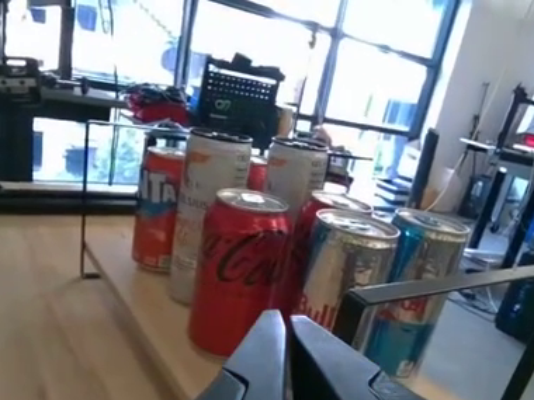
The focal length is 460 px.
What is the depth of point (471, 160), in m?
5.294
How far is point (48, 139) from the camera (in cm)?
323.3
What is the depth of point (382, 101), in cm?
485.1
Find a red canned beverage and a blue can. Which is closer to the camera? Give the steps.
Red canned beverage: pixel (165, 159), depth ≈ 44.0 cm
Blue can: pixel (433, 233), depth ≈ 30.2 cm
Comparison: 30.2 < 44.0
Answer: blue can
